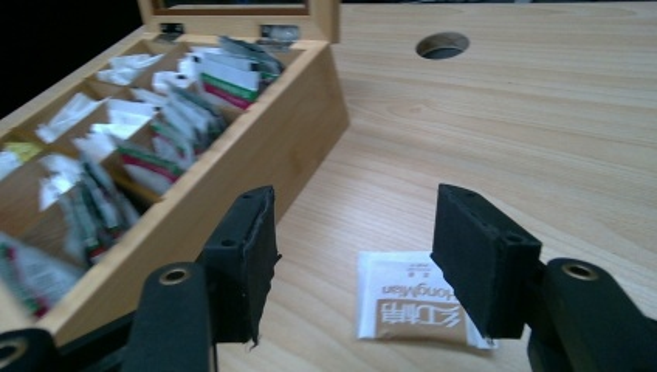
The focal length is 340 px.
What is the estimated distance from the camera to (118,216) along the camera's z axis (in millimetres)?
154

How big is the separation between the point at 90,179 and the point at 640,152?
311mm

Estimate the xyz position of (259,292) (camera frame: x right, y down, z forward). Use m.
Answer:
(-0.016, 0.025, 0.078)

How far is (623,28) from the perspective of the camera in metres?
0.276

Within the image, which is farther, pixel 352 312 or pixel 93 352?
pixel 352 312

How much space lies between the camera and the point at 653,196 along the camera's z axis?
183 millimetres

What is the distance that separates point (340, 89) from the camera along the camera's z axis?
25.8 cm

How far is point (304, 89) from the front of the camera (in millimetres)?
223

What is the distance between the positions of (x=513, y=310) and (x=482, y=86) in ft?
0.803

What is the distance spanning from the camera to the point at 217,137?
0.621 feet

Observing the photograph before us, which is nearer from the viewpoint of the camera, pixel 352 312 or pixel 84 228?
pixel 84 228

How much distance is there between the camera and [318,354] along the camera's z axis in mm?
175

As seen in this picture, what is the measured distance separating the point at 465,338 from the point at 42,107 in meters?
0.359

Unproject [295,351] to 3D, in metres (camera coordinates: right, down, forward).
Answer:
(-0.017, 0.088, 0.179)

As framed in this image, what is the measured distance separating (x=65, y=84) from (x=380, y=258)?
57.1 centimetres

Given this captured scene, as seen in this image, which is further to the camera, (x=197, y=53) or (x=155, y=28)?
(x=155, y=28)

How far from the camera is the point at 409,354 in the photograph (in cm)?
16.4
